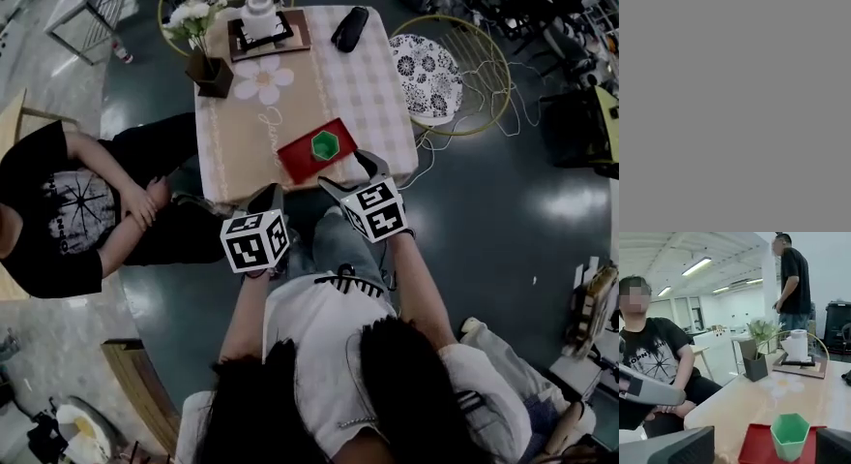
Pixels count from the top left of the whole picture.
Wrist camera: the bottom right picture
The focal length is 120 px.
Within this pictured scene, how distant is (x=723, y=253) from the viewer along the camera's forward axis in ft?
9.518

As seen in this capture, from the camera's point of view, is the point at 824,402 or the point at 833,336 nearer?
the point at 824,402

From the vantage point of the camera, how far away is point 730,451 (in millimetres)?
224

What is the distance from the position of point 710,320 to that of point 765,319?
5.481m

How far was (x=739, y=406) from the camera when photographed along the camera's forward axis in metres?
0.369

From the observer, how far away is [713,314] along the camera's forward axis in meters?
5.675

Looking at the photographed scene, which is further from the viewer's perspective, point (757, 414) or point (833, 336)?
point (833, 336)

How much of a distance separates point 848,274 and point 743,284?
3.559 m

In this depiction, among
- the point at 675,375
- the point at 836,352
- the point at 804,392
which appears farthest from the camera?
the point at 836,352

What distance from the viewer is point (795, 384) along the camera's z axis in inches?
16.19

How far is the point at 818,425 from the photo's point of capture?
0.726 feet

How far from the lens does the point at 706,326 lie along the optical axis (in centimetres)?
581.2

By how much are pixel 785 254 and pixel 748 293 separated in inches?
149.30

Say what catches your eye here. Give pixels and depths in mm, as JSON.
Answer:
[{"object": "flat red tray", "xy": [756, 451], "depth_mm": 206}]

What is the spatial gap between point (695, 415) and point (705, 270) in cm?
452.4

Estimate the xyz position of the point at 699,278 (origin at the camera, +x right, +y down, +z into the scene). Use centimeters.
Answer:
(-125.6, -236.2, 408.8)

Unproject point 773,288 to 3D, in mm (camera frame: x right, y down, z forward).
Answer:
(727, -1213, 2332)

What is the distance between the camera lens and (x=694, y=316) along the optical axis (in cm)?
540.3
